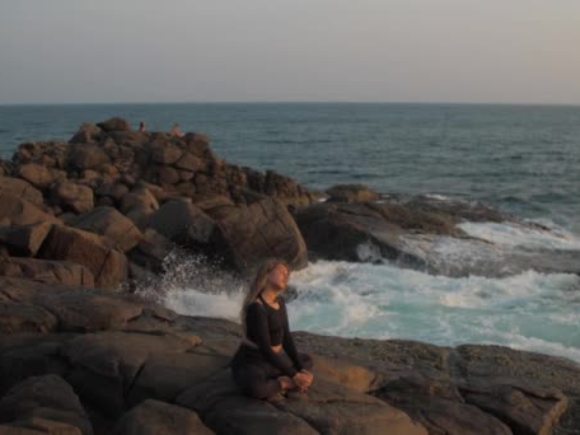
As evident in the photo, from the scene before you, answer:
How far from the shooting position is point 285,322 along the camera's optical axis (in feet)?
23.7

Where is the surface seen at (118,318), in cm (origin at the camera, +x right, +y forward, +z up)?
(-229, 982, -136)

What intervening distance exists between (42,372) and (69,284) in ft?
13.8

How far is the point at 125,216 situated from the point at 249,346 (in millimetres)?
10904

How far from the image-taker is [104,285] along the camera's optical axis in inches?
573

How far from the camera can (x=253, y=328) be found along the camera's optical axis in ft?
22.9

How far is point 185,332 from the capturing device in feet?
31.6

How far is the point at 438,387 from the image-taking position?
829 cm

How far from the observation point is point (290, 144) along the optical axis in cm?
7009

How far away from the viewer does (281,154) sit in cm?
5896

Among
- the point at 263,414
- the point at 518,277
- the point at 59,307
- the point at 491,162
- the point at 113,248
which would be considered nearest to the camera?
the point at 263,414

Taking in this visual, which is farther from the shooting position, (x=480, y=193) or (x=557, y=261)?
(x=480, y=193)

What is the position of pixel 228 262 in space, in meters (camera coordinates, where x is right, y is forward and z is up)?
(-1.45, 17.13, -1.07)

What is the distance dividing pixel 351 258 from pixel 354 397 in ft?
40.0

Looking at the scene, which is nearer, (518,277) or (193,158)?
(518,277)

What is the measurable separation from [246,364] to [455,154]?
5552 cm

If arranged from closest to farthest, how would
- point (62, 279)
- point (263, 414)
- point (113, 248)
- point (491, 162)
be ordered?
1. point (263, 414)
2. point (62, 279)
3. point (113, 248)
4. point (491, 162)

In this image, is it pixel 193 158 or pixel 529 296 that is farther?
pixel 193 158

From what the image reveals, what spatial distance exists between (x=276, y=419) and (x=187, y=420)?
0.78 m

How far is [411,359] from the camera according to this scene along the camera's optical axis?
10049 millimetres

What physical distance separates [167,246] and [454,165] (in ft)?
120

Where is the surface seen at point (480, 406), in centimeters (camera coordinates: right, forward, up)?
(219, 821, -218)

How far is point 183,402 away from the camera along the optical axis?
23.0 feet
